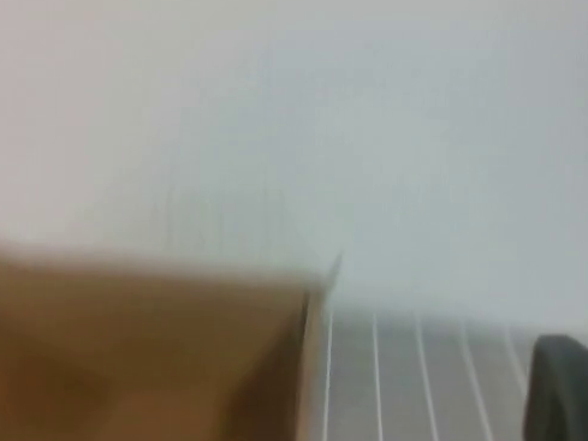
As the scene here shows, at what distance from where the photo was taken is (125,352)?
0.63 metres

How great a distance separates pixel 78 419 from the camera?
579mm

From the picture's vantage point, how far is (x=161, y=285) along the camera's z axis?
61.2 cm

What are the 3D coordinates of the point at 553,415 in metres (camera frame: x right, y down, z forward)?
(0.037, 0.028, 0.102)

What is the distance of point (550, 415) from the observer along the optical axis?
0.343 feet

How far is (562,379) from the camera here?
99 millimetres

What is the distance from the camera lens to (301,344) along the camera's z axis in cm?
61.6

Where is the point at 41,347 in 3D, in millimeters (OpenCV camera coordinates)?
(-217, 110, 633)

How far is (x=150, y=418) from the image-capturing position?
584mm

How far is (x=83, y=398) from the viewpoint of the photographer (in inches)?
23.72
